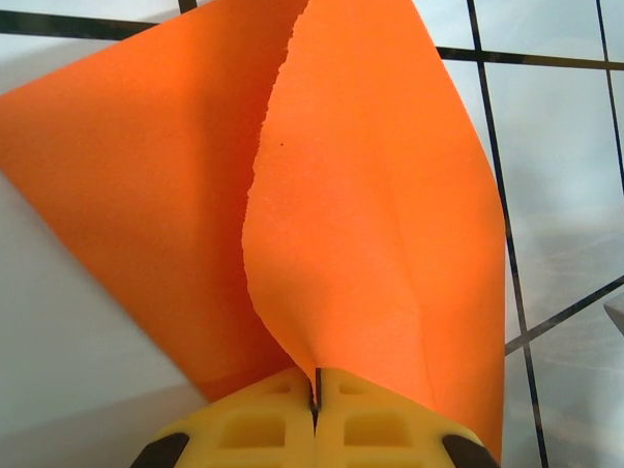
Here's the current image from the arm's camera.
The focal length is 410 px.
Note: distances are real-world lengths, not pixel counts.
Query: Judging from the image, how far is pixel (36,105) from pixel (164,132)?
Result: 0.8 in
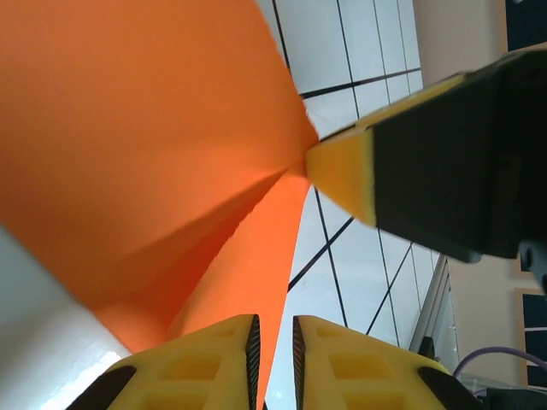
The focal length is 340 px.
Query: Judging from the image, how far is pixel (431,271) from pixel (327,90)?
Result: 14.7 in
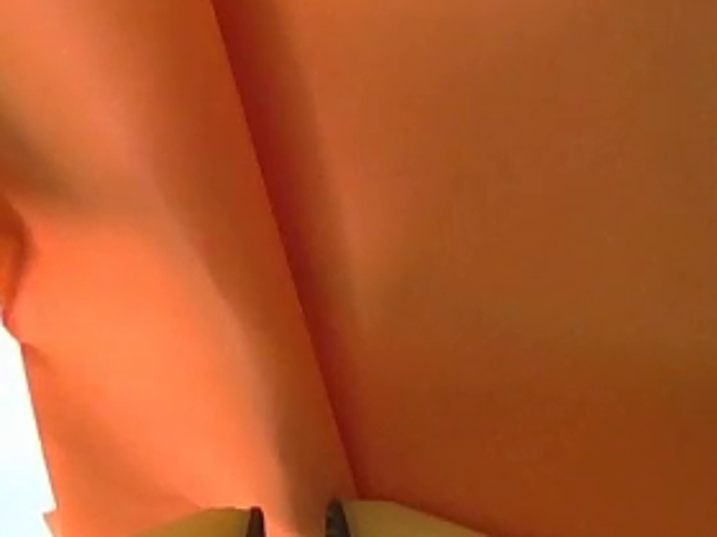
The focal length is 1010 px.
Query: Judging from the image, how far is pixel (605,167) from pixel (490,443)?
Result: 1.0 in
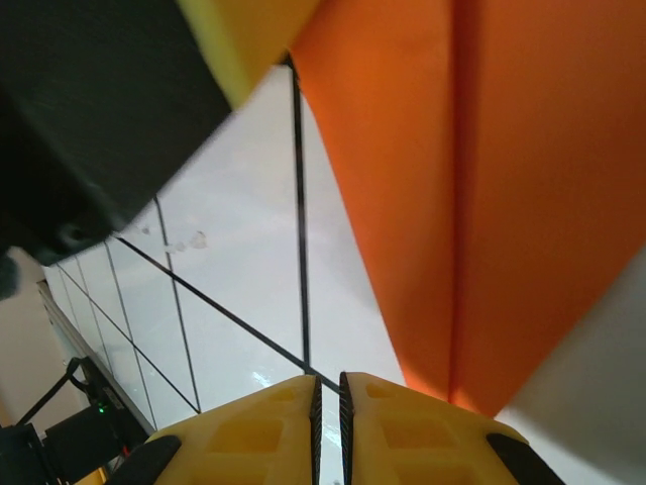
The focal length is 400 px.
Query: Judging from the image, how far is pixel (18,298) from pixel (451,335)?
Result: 28.5 in
